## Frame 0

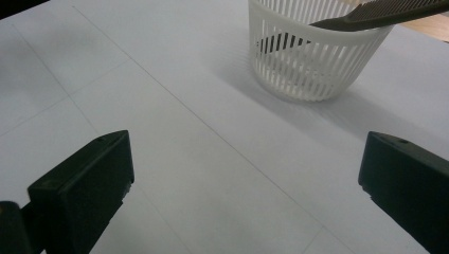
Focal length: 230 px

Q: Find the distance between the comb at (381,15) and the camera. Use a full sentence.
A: In this image, the depth of the comb at (381,15) is roughly 17.6 cm.
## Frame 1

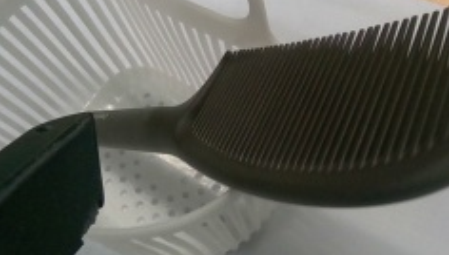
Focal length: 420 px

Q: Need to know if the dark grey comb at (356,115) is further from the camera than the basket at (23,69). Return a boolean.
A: False
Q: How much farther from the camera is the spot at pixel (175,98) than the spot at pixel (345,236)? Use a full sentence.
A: From the viewpoint, the spot at pixel (175,98) is farther than the spot at pixel (345,236) by approximately 4.6 cm.
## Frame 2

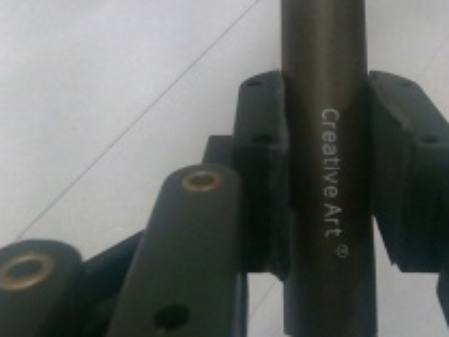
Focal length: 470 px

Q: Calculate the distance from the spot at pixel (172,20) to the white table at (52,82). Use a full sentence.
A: The direct distance between the spot at pixel (172,20) and the white table at (52,82) works out to 6.4 cm.
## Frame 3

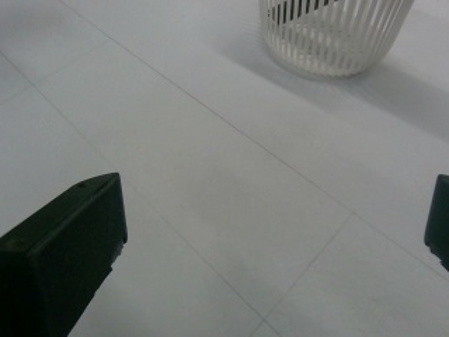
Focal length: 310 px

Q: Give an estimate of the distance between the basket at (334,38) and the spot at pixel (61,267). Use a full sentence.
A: Measured point to point, the basket at (334,38) and the spot at pixel (61,267) are 24.0 cm apart.
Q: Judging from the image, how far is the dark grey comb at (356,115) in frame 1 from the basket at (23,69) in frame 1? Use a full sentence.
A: A straight line from the dark grey comb at (356,115) in frame 1 to the basket at (23,69) in frame 1 would be 17.0 cm long.
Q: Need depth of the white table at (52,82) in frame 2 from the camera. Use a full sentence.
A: From where the picture was taken, the white table at (52,82) in frame 2 is about 22.7 cm away.
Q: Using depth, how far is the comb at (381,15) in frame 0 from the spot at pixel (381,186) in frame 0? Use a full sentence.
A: The distance separating the comb at (381,15) in frame 0 and the spot at pixel (381,186) in frame 0 is roughly 15.7 cm.
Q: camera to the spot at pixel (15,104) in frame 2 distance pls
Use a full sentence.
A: The distance between the lens and the spot at pixel (15,104) in frame 2 is 22.3 cm.
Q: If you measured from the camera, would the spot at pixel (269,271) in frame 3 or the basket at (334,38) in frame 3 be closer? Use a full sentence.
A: Of the spot at pixel (269,271) in frame 3 and the basket at (334,38) in frame 3, the camera is closer to the spot at pixel (269,271) in frame 3.
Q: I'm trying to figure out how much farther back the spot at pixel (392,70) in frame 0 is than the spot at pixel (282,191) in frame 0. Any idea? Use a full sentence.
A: The front-to-back separation from the spot at pixel (282,191) in frame 0 back to the spot at pixel (392,70) in frame 0 is 6.9 cm.
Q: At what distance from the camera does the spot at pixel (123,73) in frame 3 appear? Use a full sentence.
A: Measured from the camera, the spot at pixel (123,73) in frame 3 is 30.7 cm away.
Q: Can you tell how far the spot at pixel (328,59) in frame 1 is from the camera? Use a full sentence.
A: Looking through the camera, the spot at pixel (328,59) in frame 1 is about 11.2 cm away.
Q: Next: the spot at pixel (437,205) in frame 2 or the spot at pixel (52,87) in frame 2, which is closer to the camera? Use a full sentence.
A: Between the spot at pixel (52,87) in frame 2 and the spot at pixel (437,205) in frame 2, the nearer to the camera turns out to be the spot at pixel (437,205) in frame 2.
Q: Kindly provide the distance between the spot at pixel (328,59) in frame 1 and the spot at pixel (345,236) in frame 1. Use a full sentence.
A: The actual distance between the spot at pixel (328,59) in frame 1 and the spot at pixel (345,236) in frame 1 is close to 11.7 cm.
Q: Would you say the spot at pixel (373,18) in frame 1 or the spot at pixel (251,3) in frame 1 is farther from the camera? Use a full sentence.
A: As for the spot at pixel (373,18) in frame 1 and the spot at pixel (251,3) in frame 1, the farther away is the spot at pixel (373,18) in frame 1.
